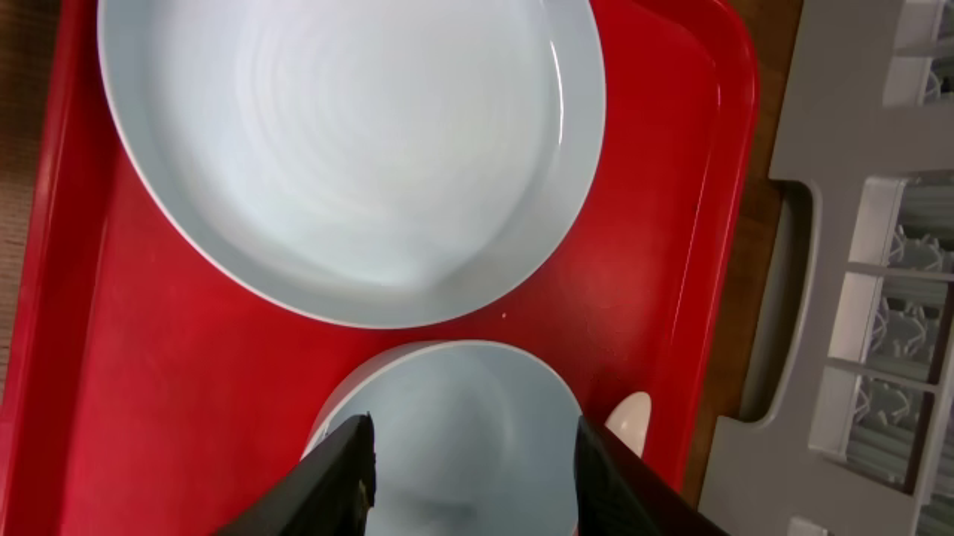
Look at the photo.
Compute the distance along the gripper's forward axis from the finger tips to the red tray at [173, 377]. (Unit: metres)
0.069 m ahead.
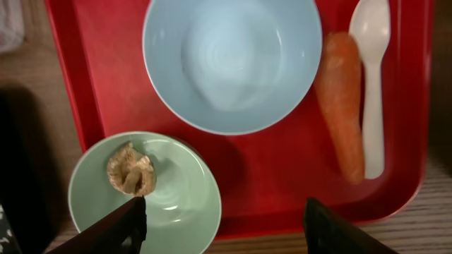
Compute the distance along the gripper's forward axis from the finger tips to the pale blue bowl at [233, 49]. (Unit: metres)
0.133 m ahead.
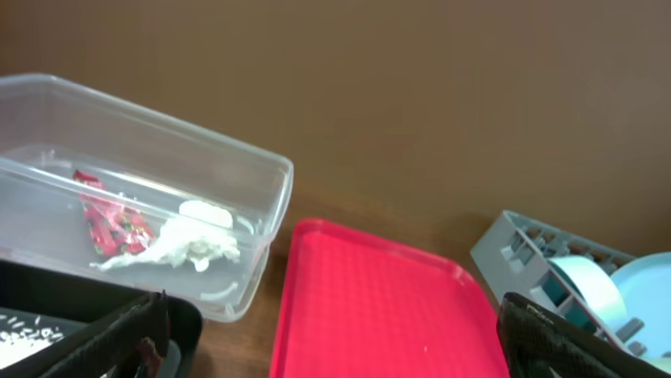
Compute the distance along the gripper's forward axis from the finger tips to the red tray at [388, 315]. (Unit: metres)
0.232 m ahead.
